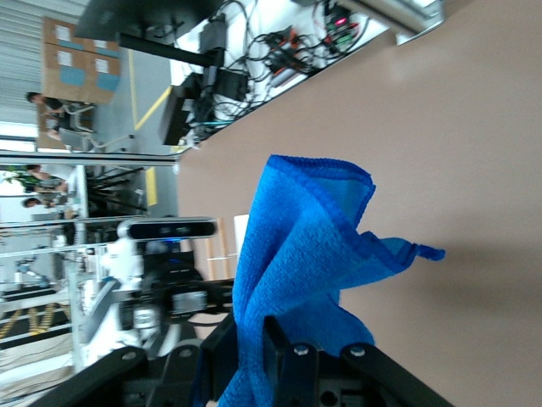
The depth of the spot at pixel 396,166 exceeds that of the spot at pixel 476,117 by 11.9 cm.
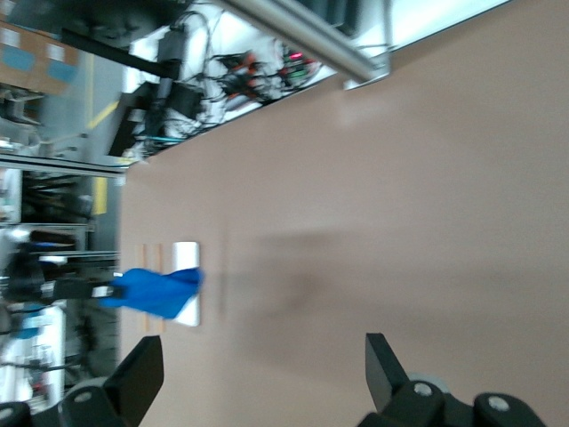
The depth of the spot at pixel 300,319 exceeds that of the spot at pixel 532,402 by 28.5 cm.
